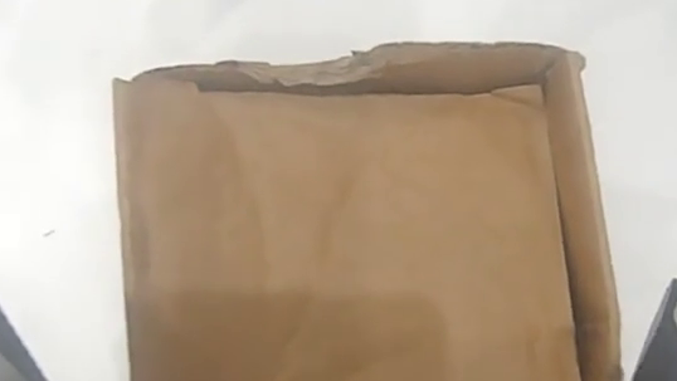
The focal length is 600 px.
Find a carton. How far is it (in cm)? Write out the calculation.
Position in the image: (350, 277)
Edges: (124, 294), (610, 266)
Apparent span = sqrt((610 - 124)^2 + (294 - 266)^2) = 487 px
Real span ≈ 8.6 cm
Depth = focal length * real span / apparent span = 600 * 8.6 / 487 = 10.6 cm
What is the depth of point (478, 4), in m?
0.196
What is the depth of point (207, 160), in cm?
11.0
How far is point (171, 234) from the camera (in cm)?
10.7
